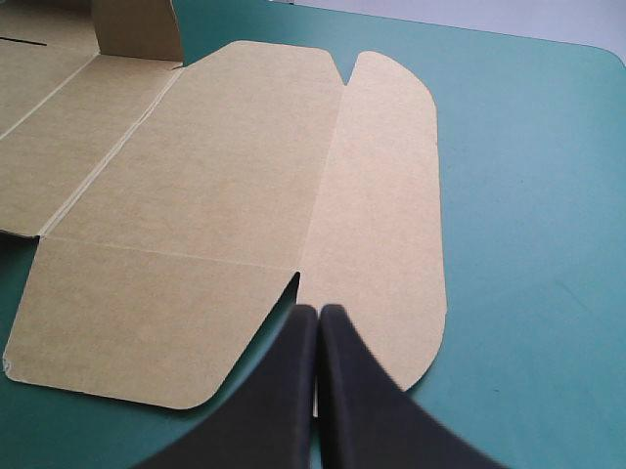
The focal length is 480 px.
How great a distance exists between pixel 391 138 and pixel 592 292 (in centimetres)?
21.8

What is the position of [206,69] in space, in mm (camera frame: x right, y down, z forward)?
(-118, -160, 545)

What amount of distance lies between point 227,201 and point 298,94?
7.49 inches

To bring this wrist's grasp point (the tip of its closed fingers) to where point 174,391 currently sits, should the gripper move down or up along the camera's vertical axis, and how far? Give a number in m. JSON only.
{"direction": "down", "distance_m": 0.067}

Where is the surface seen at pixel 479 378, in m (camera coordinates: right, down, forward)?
(0.100, 0.099, 0.289)

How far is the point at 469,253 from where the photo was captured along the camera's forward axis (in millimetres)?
364

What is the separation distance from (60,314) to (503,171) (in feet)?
1.228

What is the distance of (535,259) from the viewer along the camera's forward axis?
36.6cm

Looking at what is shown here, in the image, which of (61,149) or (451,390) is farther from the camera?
(61,149)

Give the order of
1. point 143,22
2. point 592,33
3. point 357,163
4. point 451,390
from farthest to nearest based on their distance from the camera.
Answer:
1. point 592,33
2. point 143,22
3. point 357,163
4. point 451,390

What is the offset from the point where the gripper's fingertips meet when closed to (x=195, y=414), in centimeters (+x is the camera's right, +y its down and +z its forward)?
(-6.4, 7.6, 13.7)

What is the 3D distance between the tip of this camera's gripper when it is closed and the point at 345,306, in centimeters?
19.9

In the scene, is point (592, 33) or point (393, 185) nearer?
point (393, 185)

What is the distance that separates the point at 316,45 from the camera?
616 mm

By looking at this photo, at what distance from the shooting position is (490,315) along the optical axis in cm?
32.4

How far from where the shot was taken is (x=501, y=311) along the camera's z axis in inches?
12.86

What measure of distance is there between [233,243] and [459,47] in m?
0.456

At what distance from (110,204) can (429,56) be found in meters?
0.436

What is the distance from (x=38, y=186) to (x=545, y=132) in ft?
1.553

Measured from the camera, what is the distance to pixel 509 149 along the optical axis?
47.2cm

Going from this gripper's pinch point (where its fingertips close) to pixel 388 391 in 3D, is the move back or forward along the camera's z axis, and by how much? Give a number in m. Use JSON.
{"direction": "back", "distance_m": 0.041}

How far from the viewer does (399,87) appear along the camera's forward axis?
1.808 ft

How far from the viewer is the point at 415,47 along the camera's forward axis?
0.634 metres

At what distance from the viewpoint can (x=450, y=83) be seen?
56.7 cm

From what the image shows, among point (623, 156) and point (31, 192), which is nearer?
point (31, 192)

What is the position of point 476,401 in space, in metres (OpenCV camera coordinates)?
(0.094, 0.108, 0.278)

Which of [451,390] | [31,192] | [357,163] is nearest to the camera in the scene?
[451,390]
